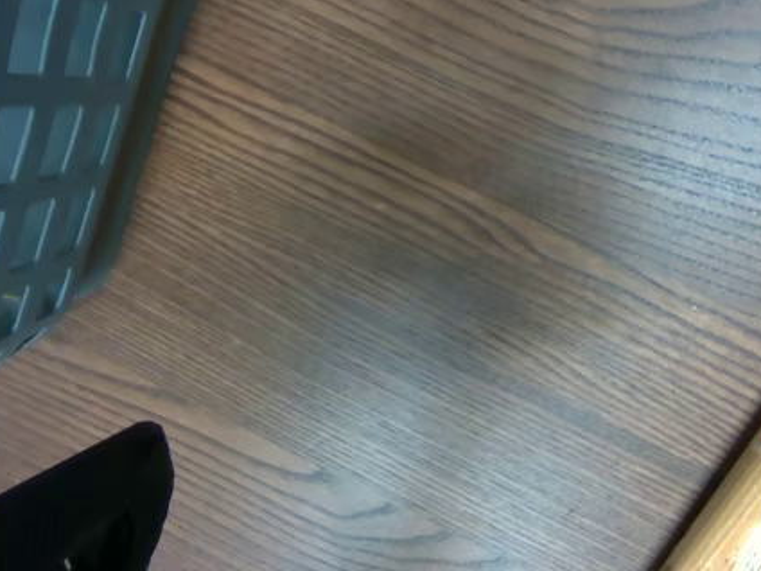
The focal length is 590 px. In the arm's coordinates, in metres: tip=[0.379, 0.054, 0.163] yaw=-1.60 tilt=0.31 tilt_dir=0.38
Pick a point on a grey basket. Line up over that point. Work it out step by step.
Grey basket: pixel (42, 8)
Where the gripper would land: (515, 258)
Error right in the image ≈ -0.133 m
Error up in the image ≈ 0.089 m
Image right, in the arm's axes = (cos(yaw), sin(yaw)) = (cos(-1.60), sin(-1.60)) = (-0.029, -1.000)
Image up, in the arm's axes = (-sin(yaw), cos(yaw)) = (1.000, -0.029)
Move = error right × image right + error up × image up = -0.133 × (-0.029, -1.000) + 0.089 × (1.000, -0.029) = (0.093, 0.130) m
Goal = tip + move = (0.379, 0.054) + (0.093, 0.130) = (0.472, 0.184) m
Distance to move = √(0.093² + 0.130²) = 0.160 m
Already lined up (within 0.02 m)? 0.160 ≥ 0.02, so no
